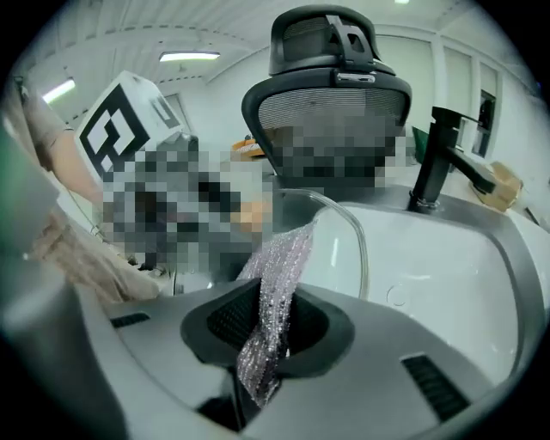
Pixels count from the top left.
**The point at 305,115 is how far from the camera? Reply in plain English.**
Maybe 27.5 centimetres.

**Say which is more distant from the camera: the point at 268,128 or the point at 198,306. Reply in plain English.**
The point at 268,128 is further.

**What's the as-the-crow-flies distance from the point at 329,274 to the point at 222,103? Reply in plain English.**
Looks like 461.0 centimetres.

